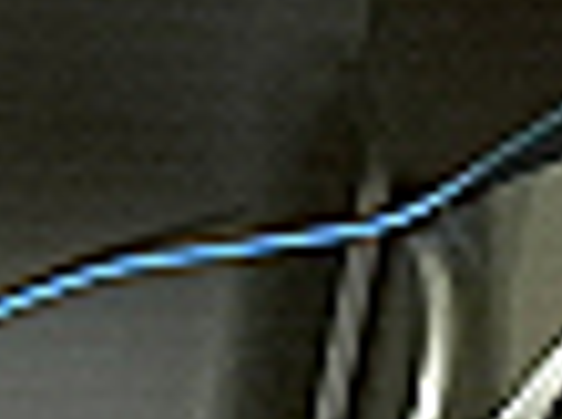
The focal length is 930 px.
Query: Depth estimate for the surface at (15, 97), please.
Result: Roughly 13 inches from the viewpoint.
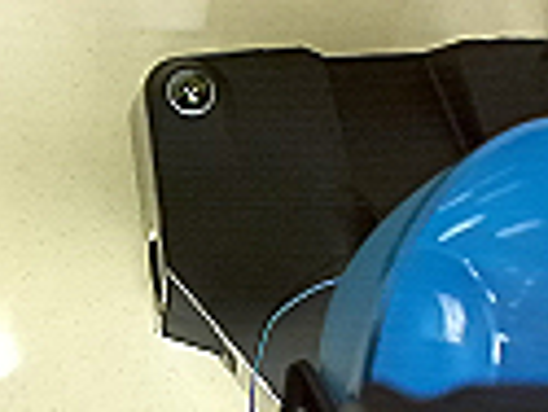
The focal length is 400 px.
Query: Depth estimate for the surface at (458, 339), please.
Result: Roughly 7 inches from the viewpoint.
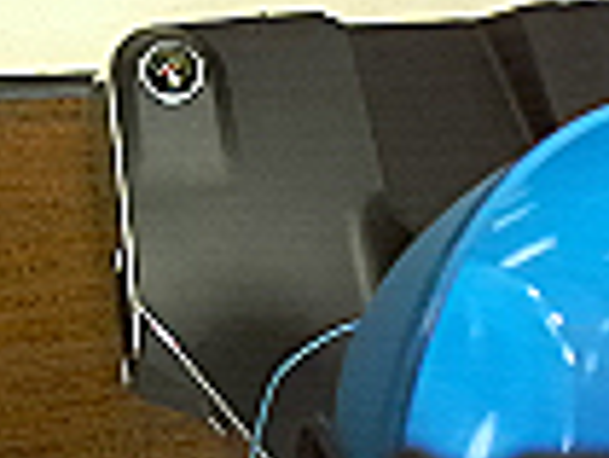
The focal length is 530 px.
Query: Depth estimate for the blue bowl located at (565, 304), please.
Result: Roughly 7 inches from the viewpoint.
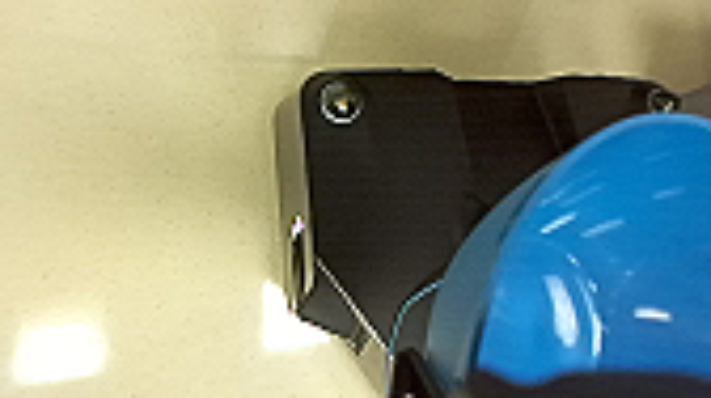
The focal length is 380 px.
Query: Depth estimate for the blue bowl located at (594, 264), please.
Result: Roughly 7 inches from the viewpoint.
